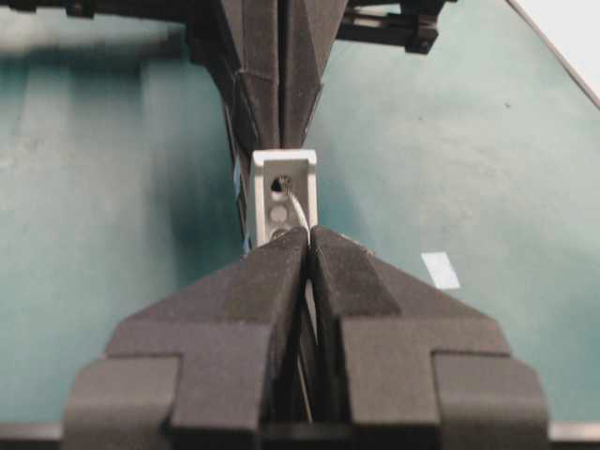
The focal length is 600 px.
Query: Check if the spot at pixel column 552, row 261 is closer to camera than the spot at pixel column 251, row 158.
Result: no
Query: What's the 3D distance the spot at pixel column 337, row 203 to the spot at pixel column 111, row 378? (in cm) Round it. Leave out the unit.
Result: 20
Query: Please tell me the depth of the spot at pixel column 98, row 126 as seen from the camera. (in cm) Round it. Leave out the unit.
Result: 27
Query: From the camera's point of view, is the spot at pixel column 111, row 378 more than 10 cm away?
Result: no
